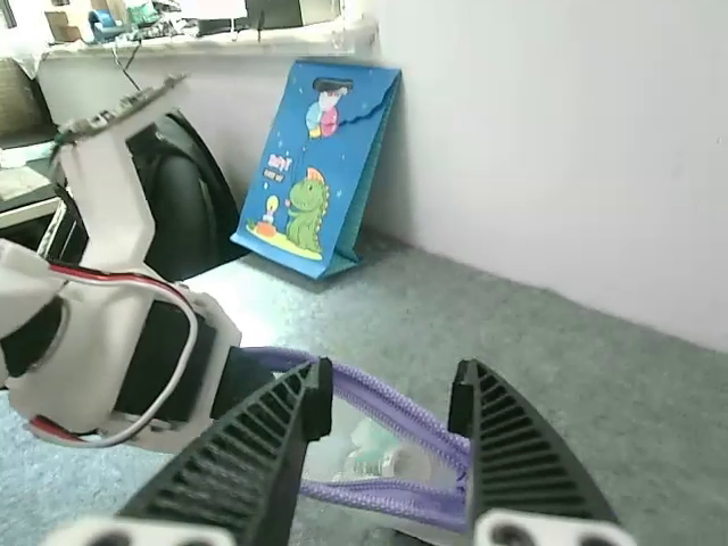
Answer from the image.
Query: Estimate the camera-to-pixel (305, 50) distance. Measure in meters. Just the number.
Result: 0.715
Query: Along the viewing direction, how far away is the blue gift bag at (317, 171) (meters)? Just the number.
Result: 0.683
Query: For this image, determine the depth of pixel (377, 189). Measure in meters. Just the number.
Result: 0.722
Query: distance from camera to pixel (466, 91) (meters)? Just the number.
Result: 0.555
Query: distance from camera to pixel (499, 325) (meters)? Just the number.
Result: 0.522
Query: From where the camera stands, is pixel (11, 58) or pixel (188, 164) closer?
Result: pixel (188, 164)
